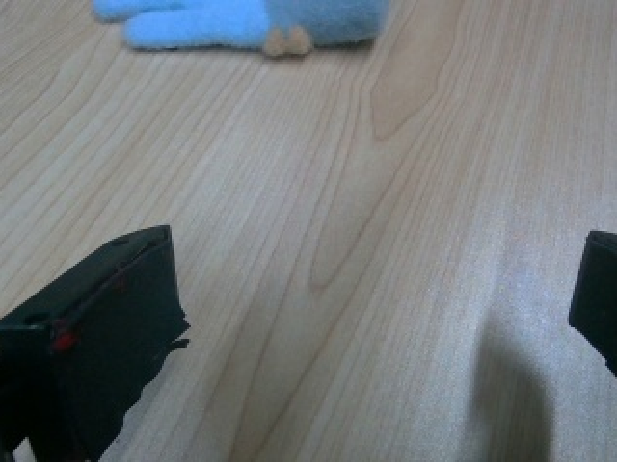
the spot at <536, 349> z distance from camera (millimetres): 104
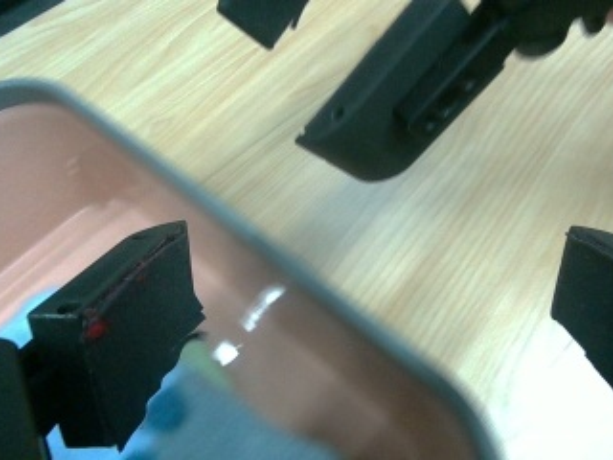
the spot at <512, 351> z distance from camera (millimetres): 201
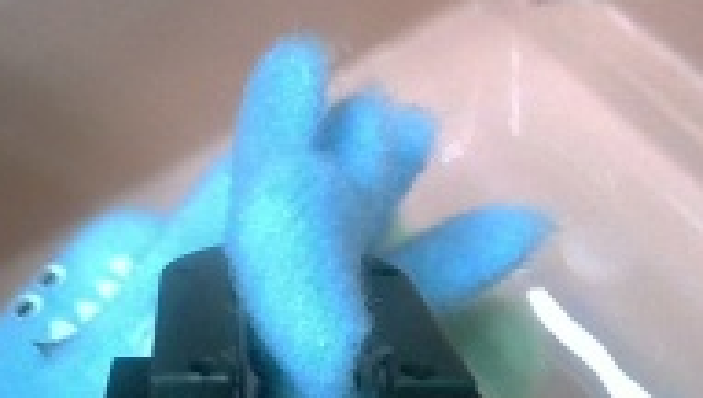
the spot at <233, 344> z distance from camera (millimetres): 80
